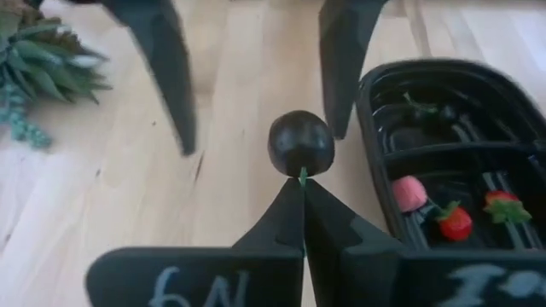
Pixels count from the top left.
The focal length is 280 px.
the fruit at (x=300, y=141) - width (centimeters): 2.6
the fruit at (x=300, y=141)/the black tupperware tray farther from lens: black tupperware tray
